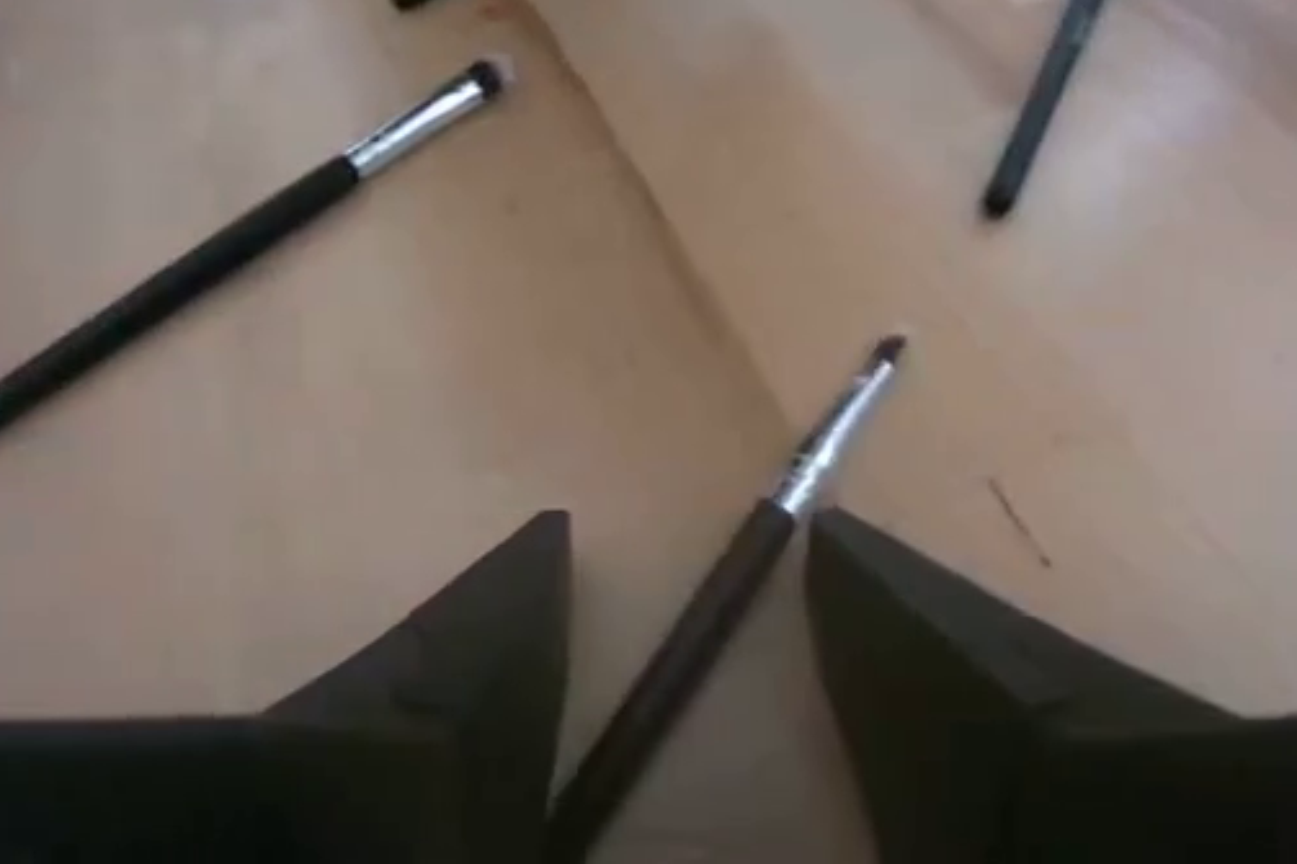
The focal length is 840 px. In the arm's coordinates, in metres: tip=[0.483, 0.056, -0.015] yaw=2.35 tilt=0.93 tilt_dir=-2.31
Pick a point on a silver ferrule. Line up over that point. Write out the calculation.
Silver ferrule: at (452, 104)
Where the gripper would land: (699, 560)
Gap right in the picture ≈ -0.044 m
Gap up in the picture ≈ 0.094 m
Picture right, in the arm's axes = (cos(yaw), sin(yaw)) = (cos(2.35), sin(2.35)) = (-0.703, 0.711)
Picture up, in the arm's axes = (-sin(yaw), cos(yaw)) = (-0.711, -0.703)
Move = gap right × picture right + gap up × picture up = -0.044 × (-0.703, 0.711) + 0.094 × (-0.711, -0.703) = (-0.036, -0.097) m
Goal = tip + move = (0.483, 0.056) + (-0.036, -0.097) = (0.447, -0.041) m
Distance to move = √((-0.036)² + (-0.097)²) = 0.103 m
Lined up before moving (within 0.02 m)? 0.103 ≥ 0.02, so no
